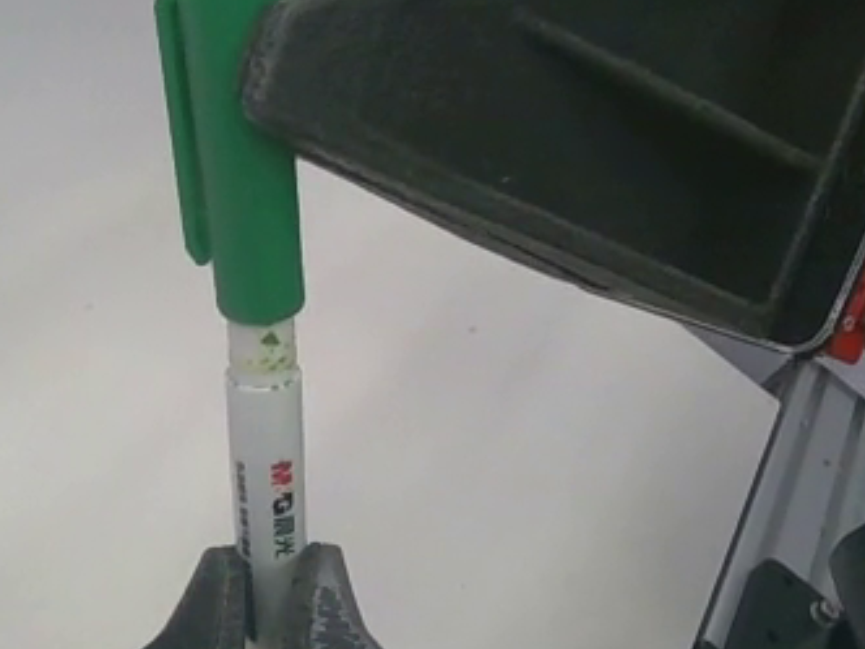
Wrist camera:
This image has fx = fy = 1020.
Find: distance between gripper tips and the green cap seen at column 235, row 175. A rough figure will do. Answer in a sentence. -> From the fingertips, the distance to the green cap seen at column 235, row 175 comes to 6 centimeters.
